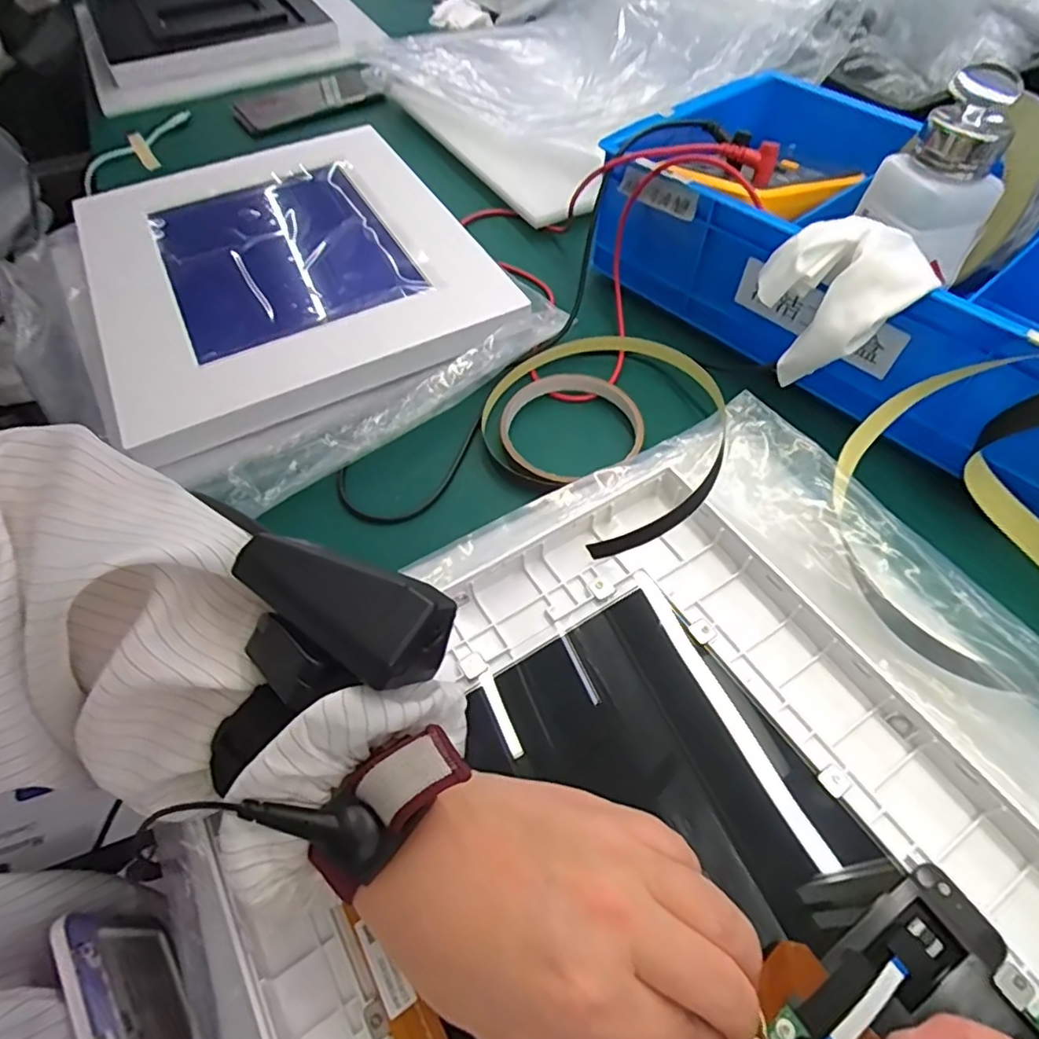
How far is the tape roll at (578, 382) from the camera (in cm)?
34.9
